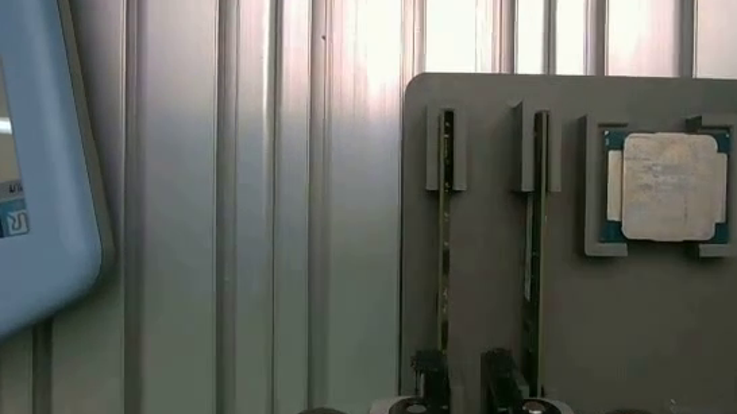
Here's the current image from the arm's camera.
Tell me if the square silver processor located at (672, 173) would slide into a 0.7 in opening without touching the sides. Nope
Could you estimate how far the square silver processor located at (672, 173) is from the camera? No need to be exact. 21 cm
